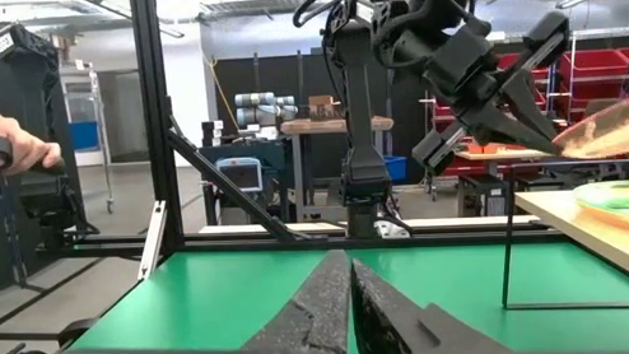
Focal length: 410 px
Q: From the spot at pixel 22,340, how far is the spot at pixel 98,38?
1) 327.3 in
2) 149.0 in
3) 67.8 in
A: 2) 149.0 in
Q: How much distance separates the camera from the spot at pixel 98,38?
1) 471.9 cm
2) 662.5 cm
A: 1) 471.9 cm
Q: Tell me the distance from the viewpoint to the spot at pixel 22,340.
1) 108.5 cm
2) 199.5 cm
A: 2) 199.5 cm
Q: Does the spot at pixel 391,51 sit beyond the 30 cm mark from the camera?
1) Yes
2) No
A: 1) Yes
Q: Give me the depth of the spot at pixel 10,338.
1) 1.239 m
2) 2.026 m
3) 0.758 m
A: 2) 2.026 m
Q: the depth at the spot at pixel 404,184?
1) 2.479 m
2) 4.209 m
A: 2) 4.209 m
